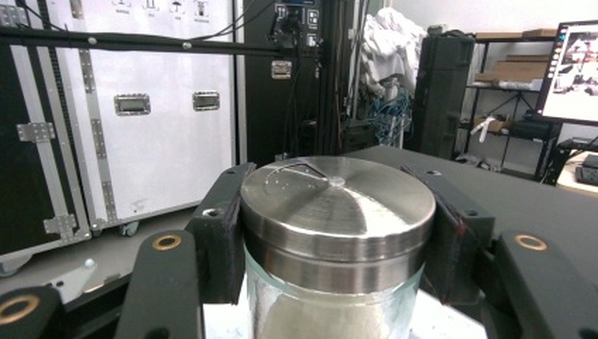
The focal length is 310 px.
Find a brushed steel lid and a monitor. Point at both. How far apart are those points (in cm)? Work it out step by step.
Brushed steel lid: at (339, 212), depth ≈ 7.3 cm
Monitor: at (567, 98), depth ≈ 114.5 cm
Difference across the image ≈ 103.9 cm
Depth difference = 114.5 − 7.3 = 107.2 cm
Distance = √(difference across the image² + depth difference²) = √(103.9² + 107.2²) = 149.3 cm
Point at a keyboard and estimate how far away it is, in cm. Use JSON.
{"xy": [586, 174], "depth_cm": 101.8}
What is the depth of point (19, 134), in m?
1.298
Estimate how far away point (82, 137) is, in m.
1.459
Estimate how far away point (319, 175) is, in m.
0.092
